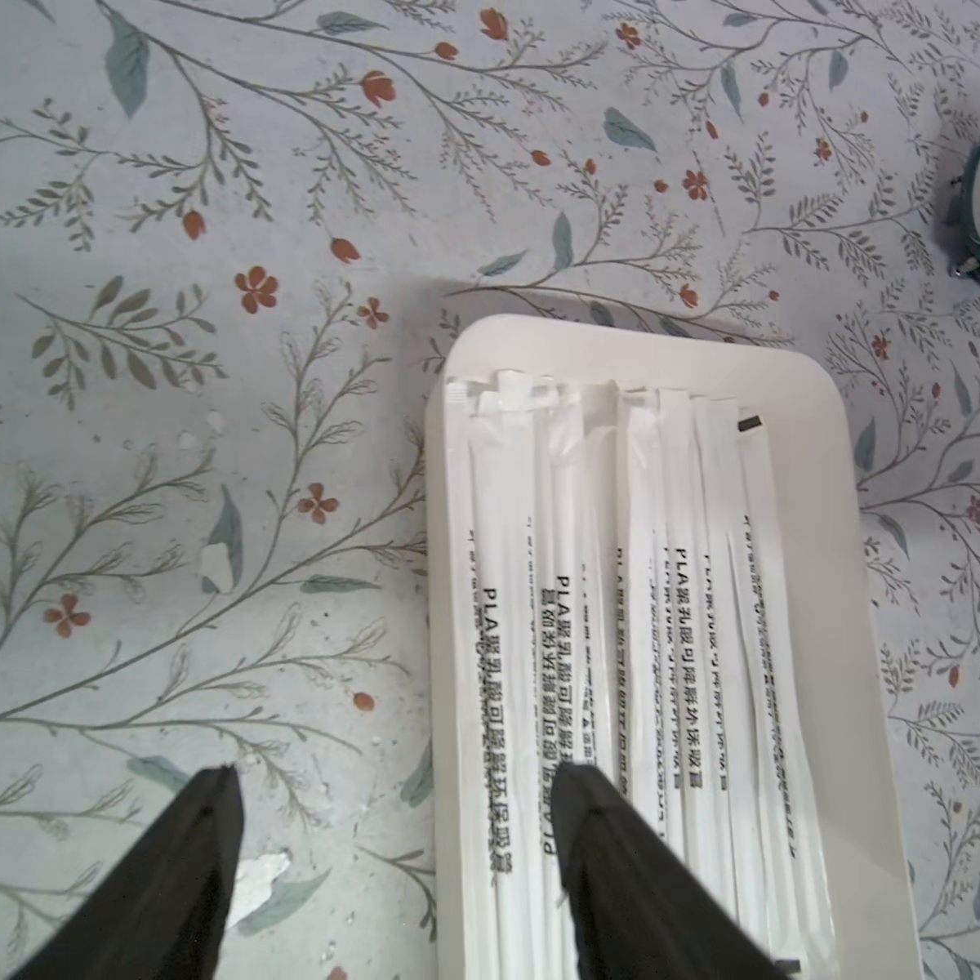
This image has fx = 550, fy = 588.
Before approaching the shallow white rectangular storage box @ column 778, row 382, the arm must first move 6 inches right and 1 inch up.
The axial distance from the jaws to the shallow white rectangular storage box is 7 inches.
